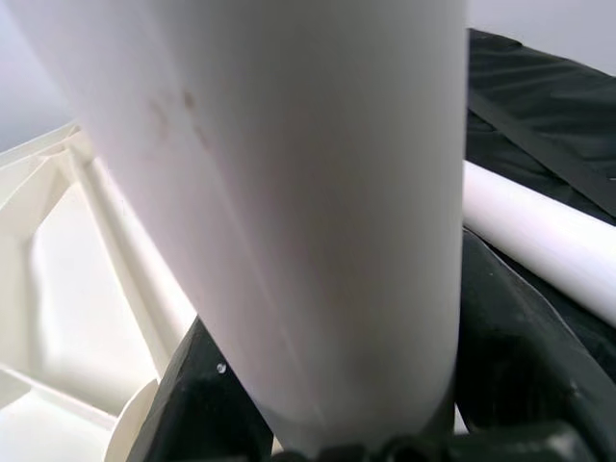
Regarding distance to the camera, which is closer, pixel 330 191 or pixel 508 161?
pixel 330 191

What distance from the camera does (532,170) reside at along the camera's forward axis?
228 mm

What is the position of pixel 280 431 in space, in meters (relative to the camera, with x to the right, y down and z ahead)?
(-0.005, 0.034, 0.065)

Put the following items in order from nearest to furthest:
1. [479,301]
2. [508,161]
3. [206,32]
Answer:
[206,32] < [479,301] < [508,161]

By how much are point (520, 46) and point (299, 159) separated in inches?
17.97

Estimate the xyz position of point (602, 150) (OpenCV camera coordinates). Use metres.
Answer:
(0.183, -0.047, 0.242)

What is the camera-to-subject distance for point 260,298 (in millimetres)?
58

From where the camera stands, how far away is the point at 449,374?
0.062 meters

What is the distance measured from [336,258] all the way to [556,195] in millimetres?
202

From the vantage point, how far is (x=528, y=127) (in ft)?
0.894

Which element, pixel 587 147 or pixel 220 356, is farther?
pixel 587 147

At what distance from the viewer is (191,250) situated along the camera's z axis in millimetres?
56

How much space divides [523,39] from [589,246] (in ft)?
1.034

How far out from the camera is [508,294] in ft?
0.206

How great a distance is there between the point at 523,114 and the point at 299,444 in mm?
303

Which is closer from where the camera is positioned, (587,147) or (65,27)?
(65,27)

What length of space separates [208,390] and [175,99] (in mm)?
44

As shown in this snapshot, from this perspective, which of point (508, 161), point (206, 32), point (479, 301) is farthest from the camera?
point (508, 161)

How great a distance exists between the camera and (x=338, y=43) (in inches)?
1.59

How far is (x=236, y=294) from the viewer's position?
2.31 inches

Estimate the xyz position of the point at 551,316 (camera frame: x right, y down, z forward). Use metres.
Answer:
(0.039, 0.014, 0.062)

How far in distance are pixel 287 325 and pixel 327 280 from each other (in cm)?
1.1

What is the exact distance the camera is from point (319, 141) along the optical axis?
1.76 inches
